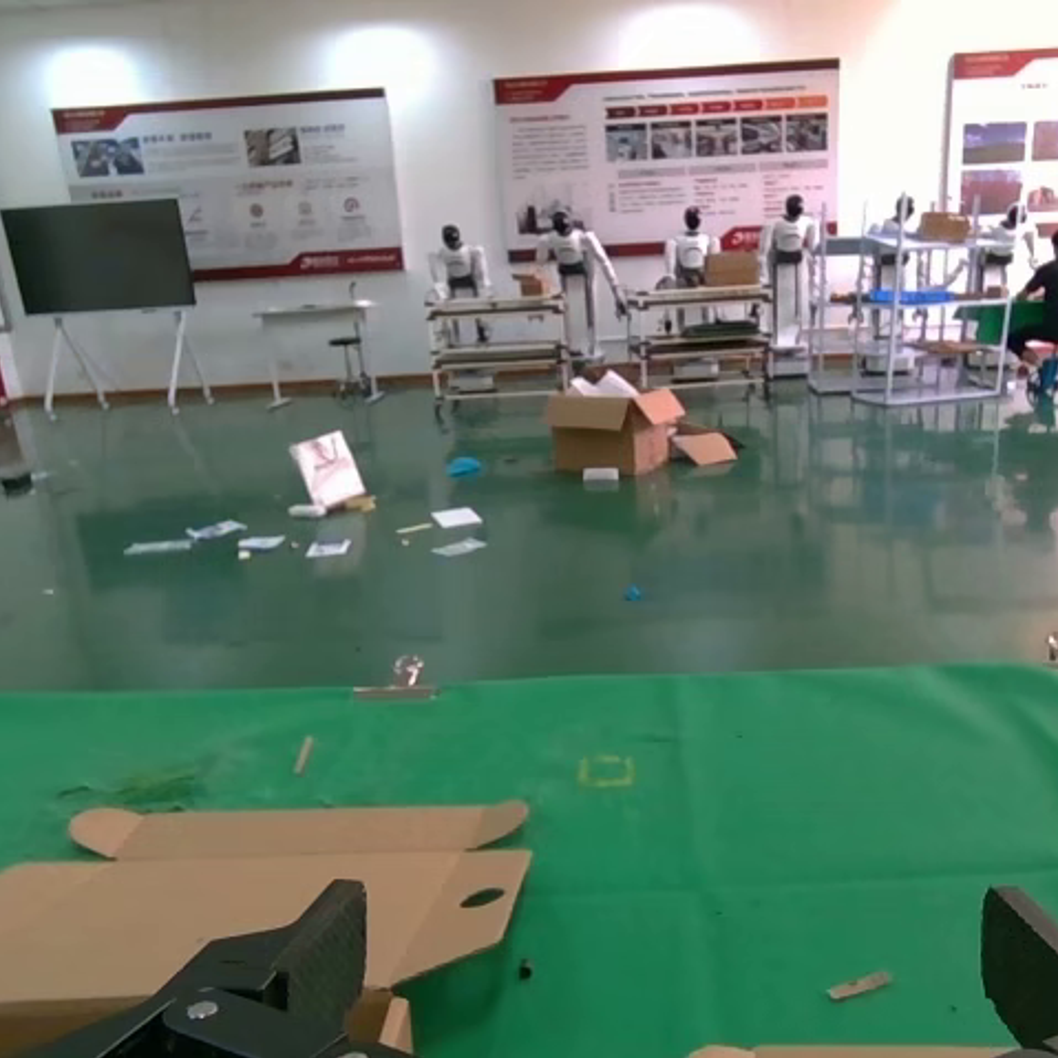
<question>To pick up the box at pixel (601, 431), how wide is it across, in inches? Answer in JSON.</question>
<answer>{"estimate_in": 13.7}</answer>
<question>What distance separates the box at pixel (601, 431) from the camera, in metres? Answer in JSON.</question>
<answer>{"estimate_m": 4.270}</answer>
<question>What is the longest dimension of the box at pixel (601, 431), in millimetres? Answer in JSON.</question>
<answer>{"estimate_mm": 584}</answer>
